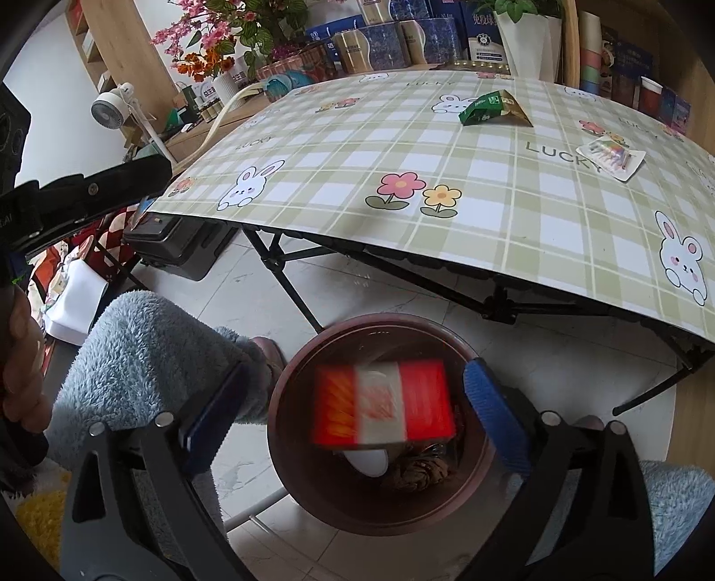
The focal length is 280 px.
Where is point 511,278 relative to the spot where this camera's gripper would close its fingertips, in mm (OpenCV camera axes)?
(93, -41, 22)

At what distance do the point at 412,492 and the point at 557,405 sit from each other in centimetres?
41.1

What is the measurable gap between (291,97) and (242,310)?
682mm

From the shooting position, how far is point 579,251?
143 millimetres

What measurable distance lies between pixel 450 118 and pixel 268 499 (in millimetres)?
856

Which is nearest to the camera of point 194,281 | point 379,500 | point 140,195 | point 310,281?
point 140,195

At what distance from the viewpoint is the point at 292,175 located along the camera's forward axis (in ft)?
0.950

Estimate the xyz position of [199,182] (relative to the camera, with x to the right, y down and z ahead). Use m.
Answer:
(-0.274, -0.180, 0.394)

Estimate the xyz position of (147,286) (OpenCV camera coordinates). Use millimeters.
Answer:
(-1153, -1, 1186)

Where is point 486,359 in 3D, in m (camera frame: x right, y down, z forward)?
(0.303, 0.172, 0.583)

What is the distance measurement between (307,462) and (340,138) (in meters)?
0.422

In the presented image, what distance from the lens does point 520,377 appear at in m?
0.531

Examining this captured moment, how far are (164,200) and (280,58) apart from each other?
2.507 feet

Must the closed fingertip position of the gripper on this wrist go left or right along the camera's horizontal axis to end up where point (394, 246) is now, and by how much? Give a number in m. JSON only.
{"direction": "right", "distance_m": 0.024}

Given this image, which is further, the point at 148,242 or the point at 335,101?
the point at 148,242

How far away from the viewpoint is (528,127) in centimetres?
24.6

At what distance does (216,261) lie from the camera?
108.1cm

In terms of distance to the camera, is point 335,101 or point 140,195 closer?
point 140,195

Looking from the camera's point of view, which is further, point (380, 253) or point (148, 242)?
point (148, 242)

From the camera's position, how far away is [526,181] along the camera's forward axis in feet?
0.632

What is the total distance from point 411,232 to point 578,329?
65.4 cm

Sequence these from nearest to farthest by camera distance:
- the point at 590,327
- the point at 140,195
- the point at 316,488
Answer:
the point at 140,195 → the point at 316,488 → the point at 590,327

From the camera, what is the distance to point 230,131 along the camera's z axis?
944mm

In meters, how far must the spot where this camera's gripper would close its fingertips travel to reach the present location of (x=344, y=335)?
0.217

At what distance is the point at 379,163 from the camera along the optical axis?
0.256m

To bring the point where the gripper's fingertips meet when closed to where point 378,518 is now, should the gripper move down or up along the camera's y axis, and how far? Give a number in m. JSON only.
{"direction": "down", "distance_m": 0.214}

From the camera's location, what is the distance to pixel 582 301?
0.130 m
